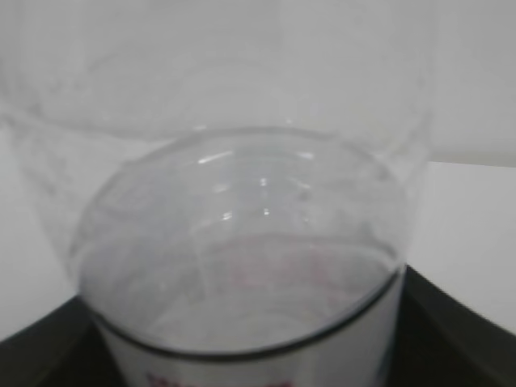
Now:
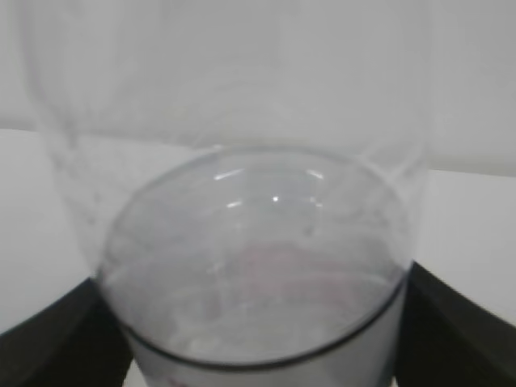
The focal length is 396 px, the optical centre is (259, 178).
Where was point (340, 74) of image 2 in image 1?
[322, 61]
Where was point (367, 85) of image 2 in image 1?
[350, 72]
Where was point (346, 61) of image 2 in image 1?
[328, 48]
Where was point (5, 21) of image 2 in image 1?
out of view
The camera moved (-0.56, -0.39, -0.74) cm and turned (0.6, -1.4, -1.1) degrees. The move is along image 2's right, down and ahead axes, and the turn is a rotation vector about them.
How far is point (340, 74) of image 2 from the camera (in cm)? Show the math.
In image 1: (322, 61)
Lens distortion: small
With the camera's turn undone = (322, 61) rotated by (-0.6, 1.4, 1.1) degrees = (334, 66)
Shift in y = 66 - 74 = -8 px, too small to triangulate
Estimated depth: about 30.4 cm
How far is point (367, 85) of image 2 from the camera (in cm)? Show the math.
In image 1: (350, 72)
Lens distortion: small
With the camera's turn undone = (350, 72) rotated by (-0.6, 1.4, 1.1) degrees = (362, 78)
Shift in y = 78 - 85 = -7 px, too small to triangulate
Estimated depth: about 30.3 cm
